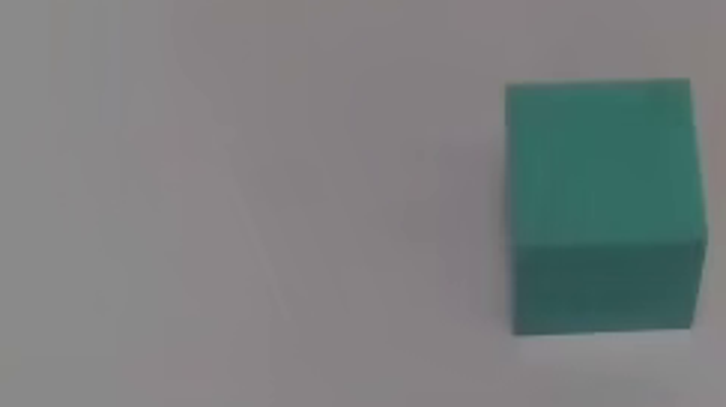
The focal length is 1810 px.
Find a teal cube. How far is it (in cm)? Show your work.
Location: (605, 154)
Opposite edges: (602, 84), (612, 330)
Span in pixels = sqrt((612 - 602)^2 + (330 - 84)^2) = 246 px
Actual span: about 4.8 cm
Distance = focal length * actual span / span in pixels = 1810 * 4.8 / 246 = 35.3 cm
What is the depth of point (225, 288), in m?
0.36
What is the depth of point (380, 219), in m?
0.37
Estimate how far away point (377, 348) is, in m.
0.36
